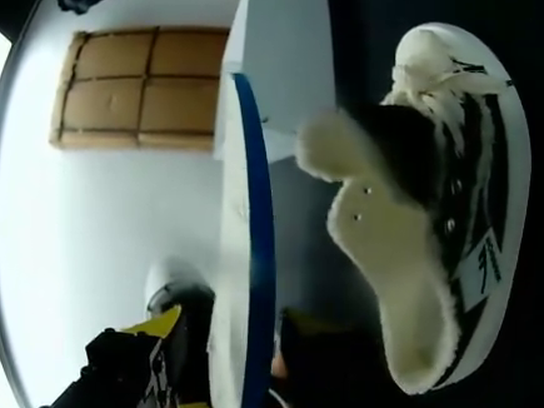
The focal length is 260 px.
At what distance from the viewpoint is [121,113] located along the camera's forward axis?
1.254 metres

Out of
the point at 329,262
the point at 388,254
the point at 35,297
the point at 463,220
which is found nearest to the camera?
the point at 463,220

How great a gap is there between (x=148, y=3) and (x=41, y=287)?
210.5 cm

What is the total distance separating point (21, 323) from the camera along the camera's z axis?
3.574 ft

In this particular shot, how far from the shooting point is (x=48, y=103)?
1.200 metres

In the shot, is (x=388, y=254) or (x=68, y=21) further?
(x=68, y=21)

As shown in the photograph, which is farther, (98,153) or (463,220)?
(98,153)

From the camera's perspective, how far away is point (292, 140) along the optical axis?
0.391m

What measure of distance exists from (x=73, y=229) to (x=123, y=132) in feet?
2.204

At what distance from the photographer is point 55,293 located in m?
1.205

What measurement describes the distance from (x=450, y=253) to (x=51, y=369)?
2274mm

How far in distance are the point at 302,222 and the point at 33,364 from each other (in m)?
2.225

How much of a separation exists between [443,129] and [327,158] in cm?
6.3

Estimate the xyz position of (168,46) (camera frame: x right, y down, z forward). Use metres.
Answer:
(-0.585, -0.958, 1.304)

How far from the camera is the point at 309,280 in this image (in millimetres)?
410

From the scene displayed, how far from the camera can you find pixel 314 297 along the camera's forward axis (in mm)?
386

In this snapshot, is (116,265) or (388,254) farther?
(116,265)

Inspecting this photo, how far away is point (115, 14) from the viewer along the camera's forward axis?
1279 mm

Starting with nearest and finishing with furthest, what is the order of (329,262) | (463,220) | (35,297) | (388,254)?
(463,220) < (388,254) < (329,262) < (35,297)

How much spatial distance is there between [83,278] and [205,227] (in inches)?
33.55

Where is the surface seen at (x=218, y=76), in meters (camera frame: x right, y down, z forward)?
(-0.285, -0.727, 1.367)

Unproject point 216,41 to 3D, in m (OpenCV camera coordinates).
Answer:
(-0.297, -0.985, 1.364)

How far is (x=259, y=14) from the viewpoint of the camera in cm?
32.5
